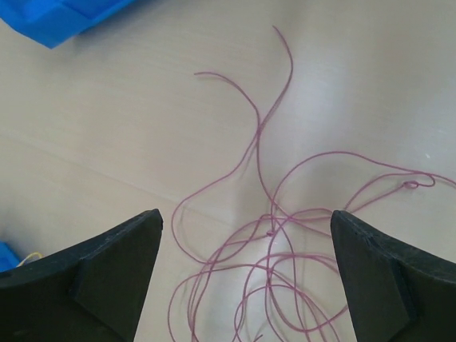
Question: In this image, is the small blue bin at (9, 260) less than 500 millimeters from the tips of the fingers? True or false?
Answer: True

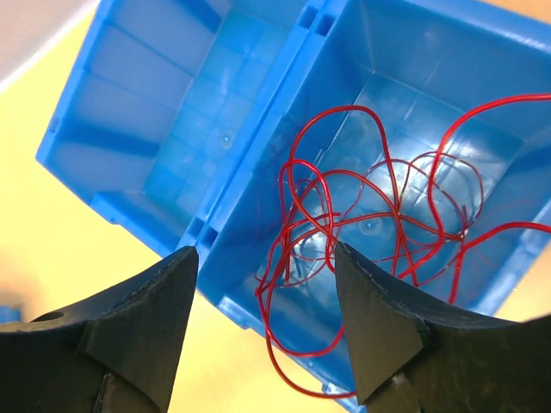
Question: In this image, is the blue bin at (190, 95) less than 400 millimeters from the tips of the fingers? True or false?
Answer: True

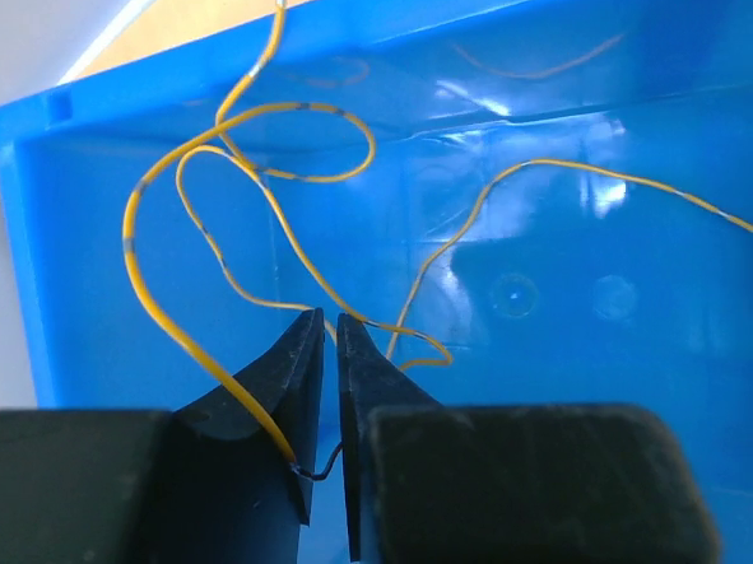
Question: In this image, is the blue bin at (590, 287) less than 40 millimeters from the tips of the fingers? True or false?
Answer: False

